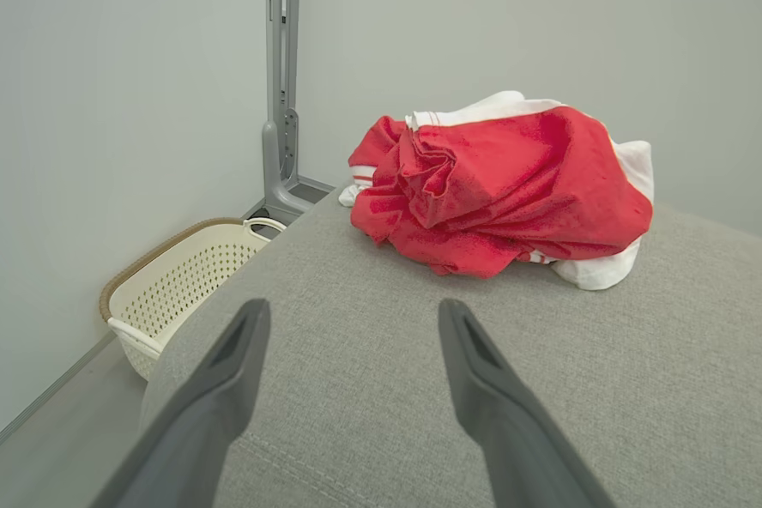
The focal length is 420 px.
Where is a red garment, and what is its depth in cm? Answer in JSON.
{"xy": [496, 192], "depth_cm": 27.8}
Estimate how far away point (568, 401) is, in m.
0.260
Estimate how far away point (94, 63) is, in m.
0.466
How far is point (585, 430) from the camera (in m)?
0.247
